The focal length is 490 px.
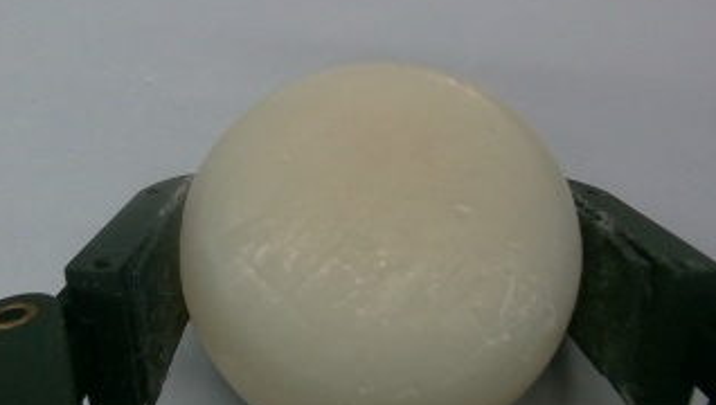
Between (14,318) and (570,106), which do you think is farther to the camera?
(570,106)

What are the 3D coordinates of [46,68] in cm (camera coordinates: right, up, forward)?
(-9.4, 4.0, 13.9)

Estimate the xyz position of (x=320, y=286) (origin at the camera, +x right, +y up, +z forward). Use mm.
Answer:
(-5, -12, 68)

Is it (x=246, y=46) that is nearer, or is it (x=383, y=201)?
(x=383, y=201)

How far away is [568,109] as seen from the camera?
0.124 m

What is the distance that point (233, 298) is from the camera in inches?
2.72

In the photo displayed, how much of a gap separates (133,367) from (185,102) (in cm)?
8.3

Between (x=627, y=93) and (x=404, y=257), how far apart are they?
0.090m

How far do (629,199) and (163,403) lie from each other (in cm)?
11.0

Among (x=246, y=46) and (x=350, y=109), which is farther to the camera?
(x=246, y=46)

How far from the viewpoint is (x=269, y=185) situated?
74 millimetres

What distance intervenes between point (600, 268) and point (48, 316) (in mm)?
80

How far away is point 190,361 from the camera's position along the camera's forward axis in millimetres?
101

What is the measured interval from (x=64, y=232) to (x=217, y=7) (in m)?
0.079

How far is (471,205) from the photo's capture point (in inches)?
2.88

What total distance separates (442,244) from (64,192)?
101 mm

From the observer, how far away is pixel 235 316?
69 millimetres

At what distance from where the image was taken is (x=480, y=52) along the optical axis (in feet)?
0.437

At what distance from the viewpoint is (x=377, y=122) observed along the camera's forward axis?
78 mm

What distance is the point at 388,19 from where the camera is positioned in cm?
14.0

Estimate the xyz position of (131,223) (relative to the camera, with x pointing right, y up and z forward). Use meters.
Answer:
(-0.036, -0.003, 0.075)
